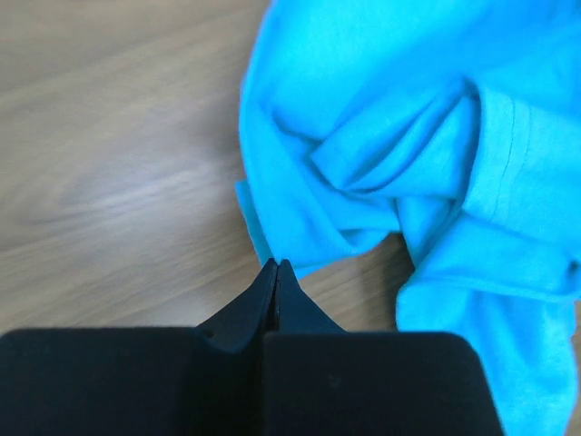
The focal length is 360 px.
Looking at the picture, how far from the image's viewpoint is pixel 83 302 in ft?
0.59

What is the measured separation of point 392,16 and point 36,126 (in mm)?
175

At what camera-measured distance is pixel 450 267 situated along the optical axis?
0.17 m

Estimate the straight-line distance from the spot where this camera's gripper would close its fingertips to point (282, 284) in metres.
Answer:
0.04

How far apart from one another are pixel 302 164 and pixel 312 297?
7.1 centimetres

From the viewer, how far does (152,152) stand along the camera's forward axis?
170 millimetres

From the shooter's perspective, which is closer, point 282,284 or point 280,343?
point 280,343

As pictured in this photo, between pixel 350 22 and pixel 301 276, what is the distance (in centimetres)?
12.4

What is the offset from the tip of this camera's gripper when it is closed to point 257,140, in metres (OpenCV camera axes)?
(-0.010, -0.056, 0.014)

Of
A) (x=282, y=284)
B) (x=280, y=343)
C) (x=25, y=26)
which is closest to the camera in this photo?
(x=280, y=343)

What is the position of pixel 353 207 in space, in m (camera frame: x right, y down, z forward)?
(0.030, -0.007, 0.175)

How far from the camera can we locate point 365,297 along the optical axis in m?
0.20

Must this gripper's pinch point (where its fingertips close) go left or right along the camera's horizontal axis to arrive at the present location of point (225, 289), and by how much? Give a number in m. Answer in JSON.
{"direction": "left", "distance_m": 0.029}

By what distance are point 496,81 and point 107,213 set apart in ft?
0.64

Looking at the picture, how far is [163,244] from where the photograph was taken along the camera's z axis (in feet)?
0.59

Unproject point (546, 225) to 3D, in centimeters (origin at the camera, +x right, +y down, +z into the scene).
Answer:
(11.6, 0.2, 16.1)

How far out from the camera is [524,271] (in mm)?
168

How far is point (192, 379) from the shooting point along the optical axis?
3.7 cm

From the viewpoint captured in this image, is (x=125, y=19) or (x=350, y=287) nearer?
(x=125, y=19)

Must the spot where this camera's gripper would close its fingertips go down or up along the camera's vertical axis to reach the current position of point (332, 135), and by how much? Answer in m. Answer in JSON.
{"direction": "up", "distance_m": 0.059}

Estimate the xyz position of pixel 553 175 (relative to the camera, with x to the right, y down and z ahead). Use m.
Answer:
(0.116, -0.021, 0.156)

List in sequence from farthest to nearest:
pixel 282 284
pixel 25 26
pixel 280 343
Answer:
pixel 25 26
pixel 282 284
pixel 280 343

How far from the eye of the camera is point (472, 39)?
17.5 centimetres

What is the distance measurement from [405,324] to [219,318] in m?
0.12

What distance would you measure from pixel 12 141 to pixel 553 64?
0.26 m

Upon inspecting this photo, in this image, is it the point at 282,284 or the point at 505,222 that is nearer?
the point at 282,284

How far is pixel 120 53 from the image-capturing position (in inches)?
6.34
